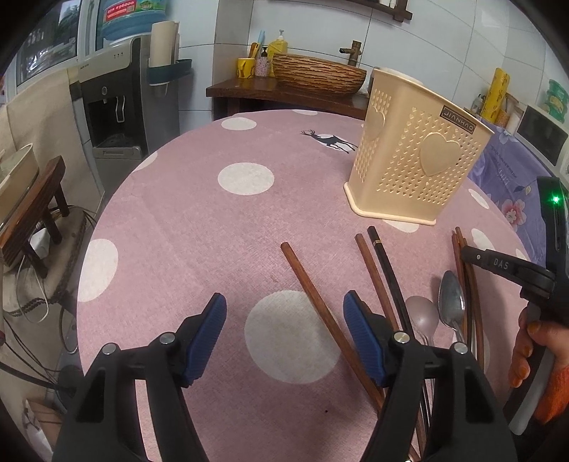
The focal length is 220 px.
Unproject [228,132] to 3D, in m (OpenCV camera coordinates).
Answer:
(-0.101, -0.188, 0.346)

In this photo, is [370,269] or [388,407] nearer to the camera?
[388,407]

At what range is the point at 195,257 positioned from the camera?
0.566 ft

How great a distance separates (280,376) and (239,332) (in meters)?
0.04

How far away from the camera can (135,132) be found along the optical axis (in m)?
0.57

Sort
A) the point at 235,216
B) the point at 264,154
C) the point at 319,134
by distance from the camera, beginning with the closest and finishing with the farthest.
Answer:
the point at 235,216 < the point at 264,154 < the point at 319,134

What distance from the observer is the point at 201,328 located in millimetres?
78

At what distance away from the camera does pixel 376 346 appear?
67 mm

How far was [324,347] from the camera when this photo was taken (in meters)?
0.14

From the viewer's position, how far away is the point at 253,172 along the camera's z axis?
265 millimetres

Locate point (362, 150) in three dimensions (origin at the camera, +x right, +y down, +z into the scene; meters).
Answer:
(0.085, -0.096, 0.215)

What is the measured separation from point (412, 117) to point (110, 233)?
30.9 cm

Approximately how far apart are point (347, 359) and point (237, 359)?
76mm

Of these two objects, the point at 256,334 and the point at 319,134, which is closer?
the point at 256,334

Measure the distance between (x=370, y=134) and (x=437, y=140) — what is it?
0.231 ft

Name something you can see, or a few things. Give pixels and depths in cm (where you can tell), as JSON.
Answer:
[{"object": "stool", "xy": [32, 213]}, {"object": "water dispenser", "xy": [117, 106]}, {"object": "round table", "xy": [213, 220], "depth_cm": 20.2}, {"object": "black chopstick", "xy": [389, 273], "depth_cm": 18.2}, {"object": "cream perforated utensil holder", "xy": [416, 160], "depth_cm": 17.8}, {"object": "woven basket", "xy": [316, 72], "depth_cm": 58.2}]

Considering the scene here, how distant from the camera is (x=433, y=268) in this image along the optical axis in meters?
0.20

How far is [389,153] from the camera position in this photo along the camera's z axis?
174mm
